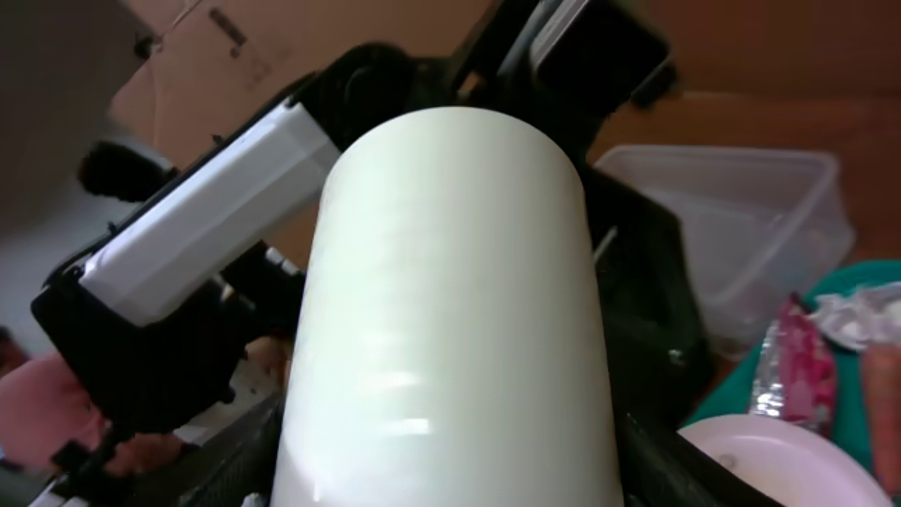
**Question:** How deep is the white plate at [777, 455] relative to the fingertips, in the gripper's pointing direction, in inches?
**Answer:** 8 inches

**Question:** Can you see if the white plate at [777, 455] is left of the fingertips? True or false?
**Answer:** false

